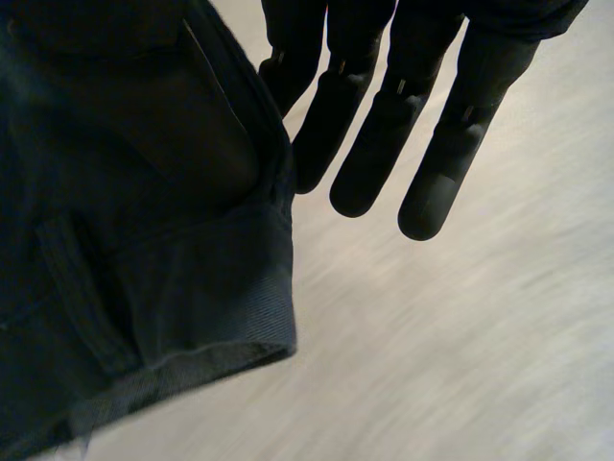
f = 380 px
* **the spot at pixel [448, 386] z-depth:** 0.533 m.
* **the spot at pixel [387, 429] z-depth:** 0.515 m.
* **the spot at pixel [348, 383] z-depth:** 0.517 m.
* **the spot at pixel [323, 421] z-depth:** 0.508 m.
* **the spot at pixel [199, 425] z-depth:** 0.489 m.
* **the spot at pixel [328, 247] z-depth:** 0.537 m.
